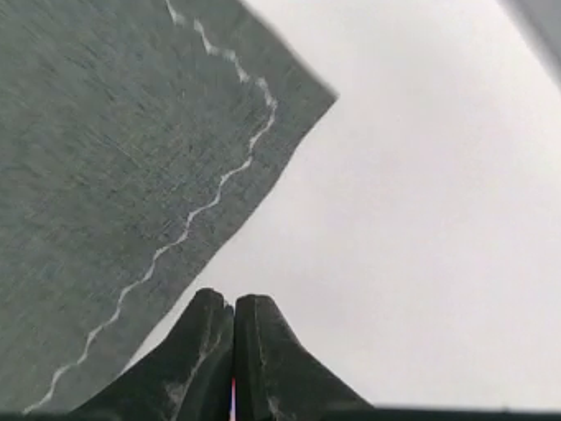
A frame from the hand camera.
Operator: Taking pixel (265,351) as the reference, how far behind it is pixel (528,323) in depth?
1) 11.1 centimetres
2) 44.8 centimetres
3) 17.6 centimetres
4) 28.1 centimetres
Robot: 4) 28.1 centimetres
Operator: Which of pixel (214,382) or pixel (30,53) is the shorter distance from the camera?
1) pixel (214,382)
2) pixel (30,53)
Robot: 1) pixel (214,382)
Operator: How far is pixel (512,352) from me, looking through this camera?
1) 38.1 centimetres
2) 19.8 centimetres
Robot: 1) 38.1 centimetres
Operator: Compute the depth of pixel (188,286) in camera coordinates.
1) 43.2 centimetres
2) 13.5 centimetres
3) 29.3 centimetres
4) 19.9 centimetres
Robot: 3) 29.3 centimetres
